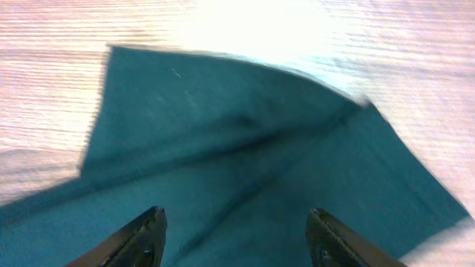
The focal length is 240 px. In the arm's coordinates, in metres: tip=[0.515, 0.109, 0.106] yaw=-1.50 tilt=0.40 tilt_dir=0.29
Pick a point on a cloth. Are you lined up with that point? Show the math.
Cloth: pixel (245, 148)
Going straight down, the gripper lands at: (246, 170)
Gap right in the image ≈ -0.002 m
Gap up in the image ≈ 0.017 m
Image right, in the arm's axes = (cos(yaw), sin(yaw)) = (cos(-1.50), sin(-1.50)) = (0.071, -0.997)
Image up, in the arm's axes = (-sin(yaw), cos(yaw)) = (0.997, 0.071)
Move = gap right × image right + gap up × image up = -0.002 × (0.071, -0.997) + 0.017 × (0.997, 0.071) = (0.017, 0.003) m
Target = tip + move = (0.515, 0.109) + (0.017, 0.003) = (0.532, 0.112) m
Length of the move = √(0.017² + 0.003²) = 0.017 m
Lined up (within 0.02 m)? 0.017 < 0.02, so yes
